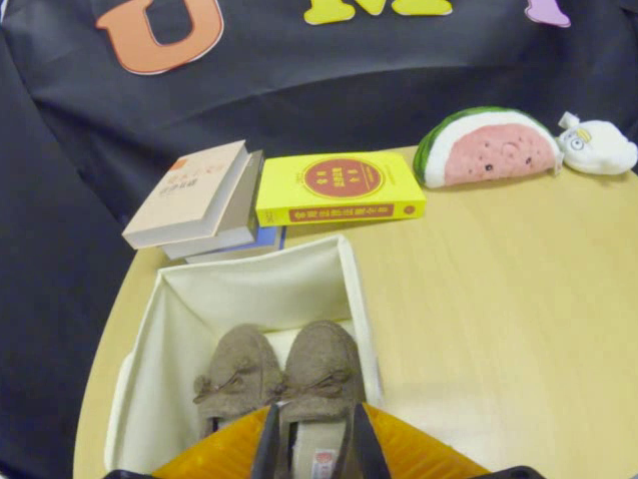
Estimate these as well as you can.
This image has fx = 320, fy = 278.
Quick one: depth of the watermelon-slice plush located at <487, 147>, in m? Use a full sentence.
From the viewpoint of this photo, the watermelon-slice plush located at <487, 147> is 0.486 metres away.

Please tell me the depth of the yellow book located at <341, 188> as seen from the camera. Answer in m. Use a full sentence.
Relative to the camera, the yellow book located at <341, 188> sits at a depth of 0.525 metres.

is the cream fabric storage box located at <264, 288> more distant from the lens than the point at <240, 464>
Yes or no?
yes

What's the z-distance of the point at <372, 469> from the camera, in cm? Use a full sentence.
In this image, the depth of the point at <372, 469> is roughly 7.5 centimetres.

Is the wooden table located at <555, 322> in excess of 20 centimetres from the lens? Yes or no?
yes

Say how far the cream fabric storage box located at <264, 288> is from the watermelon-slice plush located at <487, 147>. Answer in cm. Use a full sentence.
Measured point to point, the cream fabric storage box located at <264, 288> and the watermelon-slice plush located at <487, 147> are 45.7 centimetres apart.

